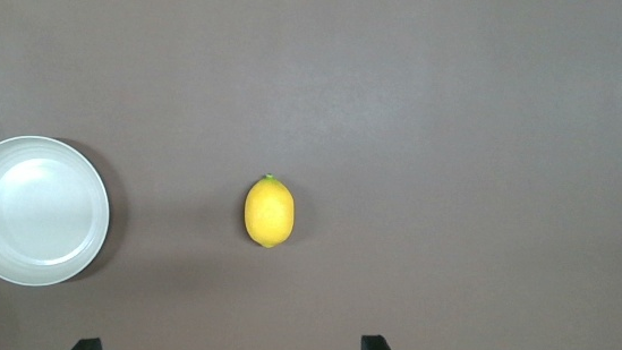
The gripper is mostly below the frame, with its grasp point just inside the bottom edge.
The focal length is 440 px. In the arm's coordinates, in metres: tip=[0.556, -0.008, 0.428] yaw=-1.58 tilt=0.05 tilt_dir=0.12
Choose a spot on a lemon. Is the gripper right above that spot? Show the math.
Lemon: pixel (271, 203)
Spot straight below the gripper: (252, 210)
Gap right in the image ≈ 0.023 m
Gap up in the image ≈ 0.010 m
Image right, in the arm's axes = (cos(yaw), sin(yaw)) = (cos(-1.58), sin(-1.58)) = (-0.009, -1.000)
Image up, in the arm's axes = (-sin(yaw), cos(yaw)) = (1.000, -0.009)
Move = gap right · image right + gap up · image up = 0.023 · (-0.009, -1.000) + 0.010 · (1.000, -0.009) = (0.010, -0.023) m
New position = tip + move = (0.556, -0.008) + (0.010, -0.023) = (0.566, -0.031) m
Length of the move = √(0.010² + (-0.023)²) = 0.025 m
Lined up (within 0.02 m)? 0.025 ≥ 0.02, so no
